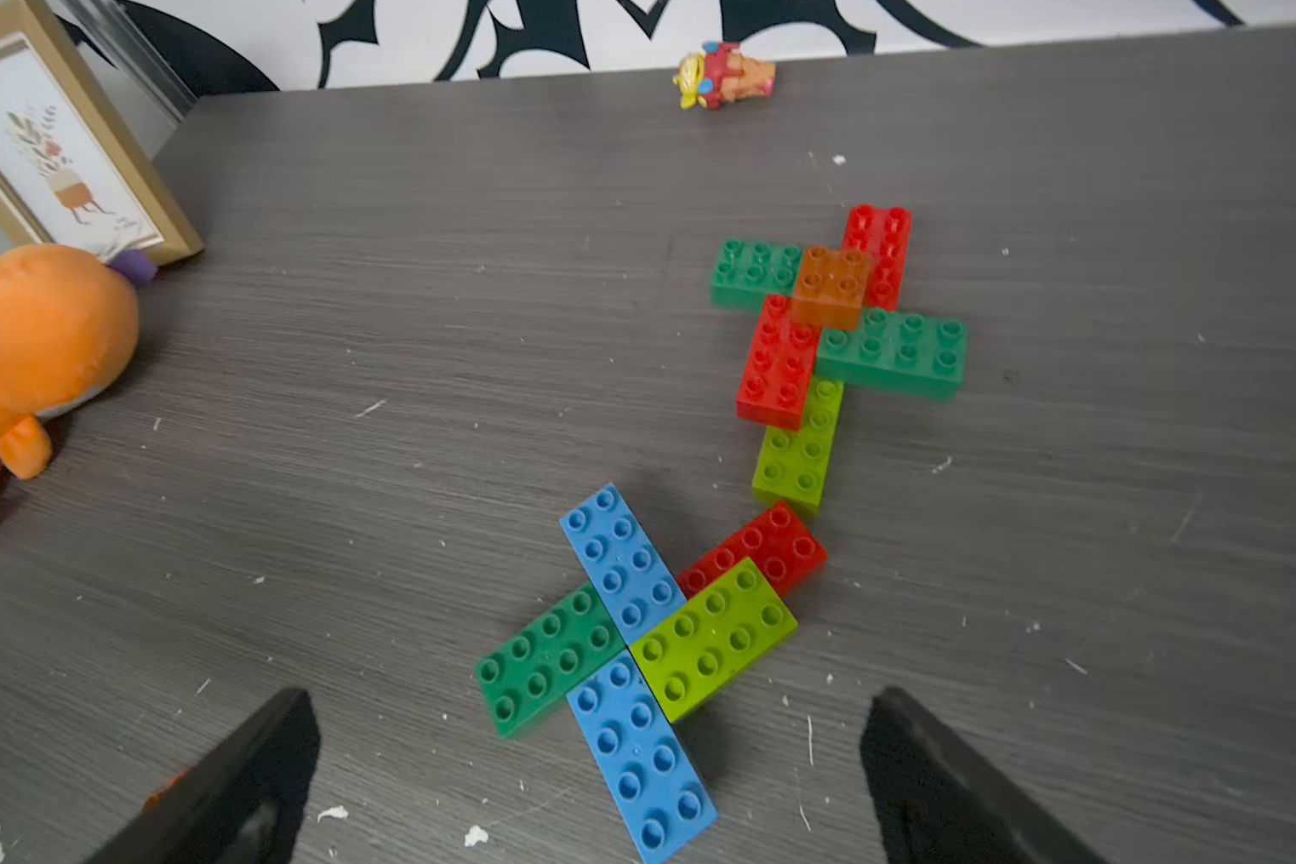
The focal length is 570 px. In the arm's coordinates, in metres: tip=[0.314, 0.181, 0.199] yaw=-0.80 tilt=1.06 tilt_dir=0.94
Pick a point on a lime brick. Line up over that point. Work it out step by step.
Lime brick: at (734, 620)
Where the gripper would land: (727, 757)
Gap right in the picture: about 0.013 m
Gap up in the picture: about 0.045 m
Picture right, in the arm's axes = (cos(yaw), sin(yaw)) = (cos(-0.80), sin(-0.80)) = (0.697, -0.717)
Picture up, in the arm's axes = (-sin(yaw), cos(yaw)) = (0.717, 0.697)
Move = gap right * picture right + gap up * picture up = 0.013 * (0.697, -0.717) + 0.045 * (0.717, 0.697) = (0.041, 0.022) m
New position = tip + move = (0.314, 0.181) + (0.041, 0.022) = (0.355, 0.203) m
Length of the move = sqrt(0.041^2 + 0.022^2) = 0.047 m
Lined up before moving (within 0.02 m)? 0.047 >= 0.02, so no
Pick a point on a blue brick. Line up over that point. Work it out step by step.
Blue brick: at (655, 786)
Where the gripper would land: (727, 757)
Gap right in the picture: about -0.024 m
Gap up in the picture: about -0.009 m
Picture right, in the arm's axes = (cos(yaw), sin(yaw)) = (cos(-0.80), sin(-0.80)) = (0.697, -0.717)
Picture up, in the arm's axes = (-sin(yaw), cos(yaw)) = (0.717, 0.697)
Move = gap right * picture right + gap up * picture up = -0.024 * (0.697, -0.717) + (-0.009) * (0.717, 0.697) = (-0.023, 0.011) m
New position = tip + move = (0.314, 0.181) + (-0.023, 0.011) = (0.291, 0.192) m
Length of the move = sqrt((-0.023)^2 + 0.011^2) = 0.025 m
Lined up before moving (within 0.02 m)? 0.025 >= 0.02, so no
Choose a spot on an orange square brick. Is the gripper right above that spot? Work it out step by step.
Orange square brick: at (830, 286)
Where the gripper would land: (727, 757)
Gap right in the picture: about 0.078 m
Gap up in the picture: about 0.184 m
Picture right, in the arm's axes = (cos(yaw), sin(yaw)) = (cos(-0.80), sin(-0.80)) = (0.697, -0.717)
Picture up, in the arm's axes = (-sin(yaw), cos(yaw)) = (0.717, 0.697)
Move = gap right * picture right + gap up * picture up = 0.078 * (0.697, -0.717) + 0.184 * (0.717, 0.697) = (0.186, 0.072) m
New position = tip + move = (0.314, 0.181) + (0.186, 0.072) = (0.500, 0.253) m
Length of the move = sqrt(0.186^2 + 0.072^2) = 0.199 m
Lined up (within 0.02 m)? 0.199 >= 0.02, so no
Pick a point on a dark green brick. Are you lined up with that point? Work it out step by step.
Dark green brick: at (904, 350)
Where the gripper would land: (727, 757)
Gap right in the picture: about 0.106 m
Gap up in the picture: about 0.155 m
Picture right, in the arm's axes = (cos(yaw), sin(yaw)) = (cos(-0.80), sin(-0.80)) = (0.697, -0.717)
Picture up, in the arm's axes = (-sin(yaw), cos(yaw)) = (0.717, 0.697)
Move = gap right * picture right + gap up * picture up = 0.106 * (0.697, -0.717) + 0.155 * (0.717, 0.697) = (0.185, 0.032) m
New position = tip + move = (0.314, 0.181) + (0.185, 0.032) = (0.499, 0.213) m
Length of the move = sqrt(0.185^2 + 0.032^2) = 0.188 m
Lined up (within 0.02 m)? 0.188 >= 0.02, so no
